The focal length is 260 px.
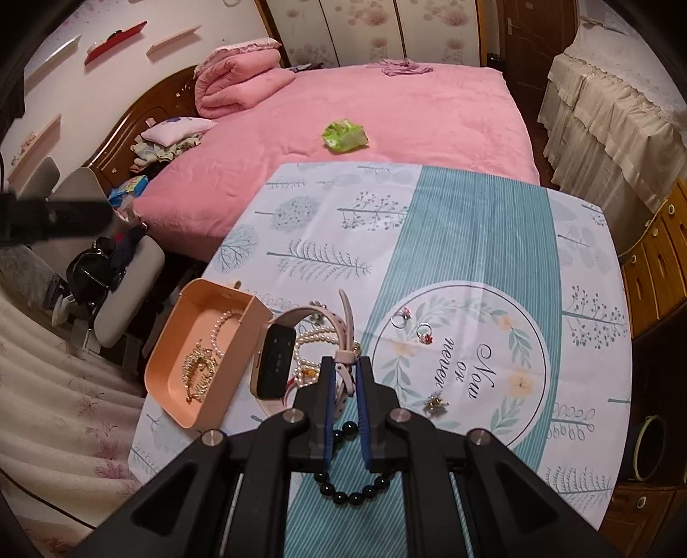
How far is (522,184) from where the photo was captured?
342 mm

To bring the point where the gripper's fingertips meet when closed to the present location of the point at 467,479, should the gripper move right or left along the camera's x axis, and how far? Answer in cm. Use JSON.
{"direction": "right", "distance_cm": 3.4}

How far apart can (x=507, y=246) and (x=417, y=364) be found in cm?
20.1

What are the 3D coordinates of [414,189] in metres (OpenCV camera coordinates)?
(0.110, -0.169, 0.382)

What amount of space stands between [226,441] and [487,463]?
7.7 centimetres

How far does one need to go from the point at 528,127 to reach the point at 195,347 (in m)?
2.631

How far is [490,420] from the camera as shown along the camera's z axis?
0.684 feet

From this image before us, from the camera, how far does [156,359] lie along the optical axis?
0.289 metres

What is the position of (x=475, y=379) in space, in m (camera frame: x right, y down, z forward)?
(0.132, 0.085, 0.233)

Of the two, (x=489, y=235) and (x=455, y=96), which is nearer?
(x=489, y=235)

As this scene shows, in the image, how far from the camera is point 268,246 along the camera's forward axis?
389mm

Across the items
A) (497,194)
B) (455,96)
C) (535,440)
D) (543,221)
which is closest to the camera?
(535,440)

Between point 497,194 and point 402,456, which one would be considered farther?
point 497,194

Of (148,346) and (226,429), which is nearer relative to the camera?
(226,429)

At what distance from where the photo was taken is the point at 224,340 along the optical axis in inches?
12.57

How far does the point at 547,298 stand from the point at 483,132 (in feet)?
2.211

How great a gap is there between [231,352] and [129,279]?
2.948 ft

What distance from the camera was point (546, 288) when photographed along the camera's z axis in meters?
0.255

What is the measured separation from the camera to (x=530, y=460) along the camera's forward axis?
174 mm

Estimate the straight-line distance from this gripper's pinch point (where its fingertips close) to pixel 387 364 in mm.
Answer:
145

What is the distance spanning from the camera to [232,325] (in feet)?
1.076

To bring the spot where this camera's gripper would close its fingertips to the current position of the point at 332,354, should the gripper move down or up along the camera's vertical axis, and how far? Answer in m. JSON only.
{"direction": "down", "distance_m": 0.027}

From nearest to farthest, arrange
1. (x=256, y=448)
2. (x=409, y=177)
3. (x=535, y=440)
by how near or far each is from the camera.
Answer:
(x=256, y=448)
(x=535, y=440)
(x=409, y=177)

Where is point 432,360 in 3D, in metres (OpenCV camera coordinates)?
(0.090, 0.066, 0.254)

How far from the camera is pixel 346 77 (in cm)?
123.9

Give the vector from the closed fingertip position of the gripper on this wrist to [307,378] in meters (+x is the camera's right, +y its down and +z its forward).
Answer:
(-0.041, 0.051, 0.139)

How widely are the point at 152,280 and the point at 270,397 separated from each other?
94.3cm
